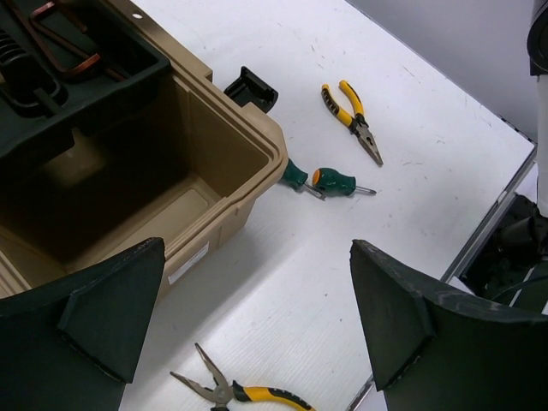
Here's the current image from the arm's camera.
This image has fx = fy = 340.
d_depth(the spot at pixel <375, 321>, the spot at pixel <75, 382>): 3.0 cm
the spot at pixel <501, 298> observed depth: 46.2 cm
the spot at pixel <160, 324> distance to camera: 38.3 cm
distance from camera to the spot at pixel <411, 310>: 8.5 cm
deeper object, the spot at pixel <394, 299> vs the spot at pixel <226, 179>: the spot at pixel <226, 179>
